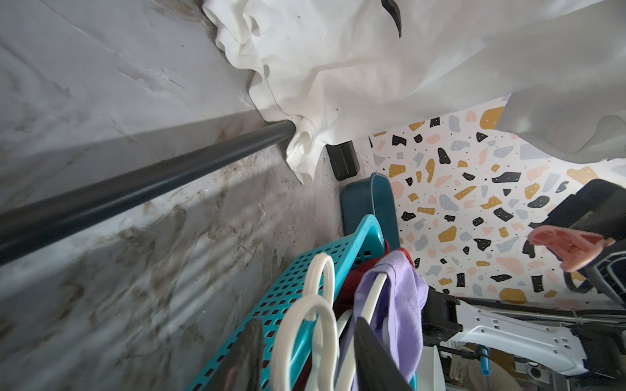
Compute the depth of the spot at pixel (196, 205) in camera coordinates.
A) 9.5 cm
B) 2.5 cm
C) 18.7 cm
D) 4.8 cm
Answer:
C
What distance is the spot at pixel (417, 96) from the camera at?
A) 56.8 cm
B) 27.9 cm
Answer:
B
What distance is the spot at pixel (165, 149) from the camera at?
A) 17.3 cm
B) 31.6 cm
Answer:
A
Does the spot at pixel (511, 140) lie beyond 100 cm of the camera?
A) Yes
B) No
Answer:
B
